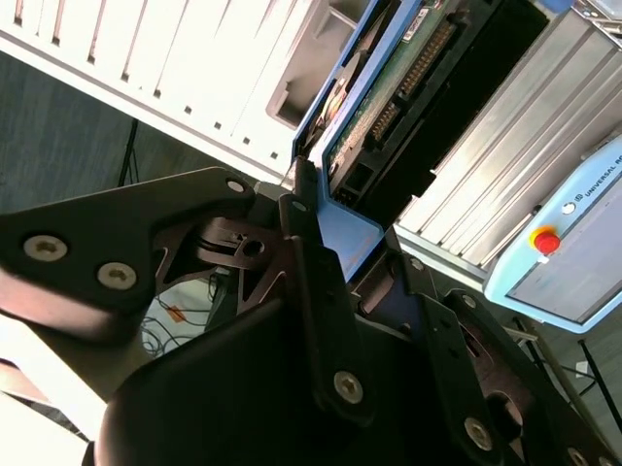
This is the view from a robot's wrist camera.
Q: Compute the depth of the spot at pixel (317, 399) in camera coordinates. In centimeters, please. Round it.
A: 6 cm
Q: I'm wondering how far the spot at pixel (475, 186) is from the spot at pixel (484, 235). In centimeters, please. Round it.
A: 8 cm
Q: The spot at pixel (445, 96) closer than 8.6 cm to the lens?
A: nope
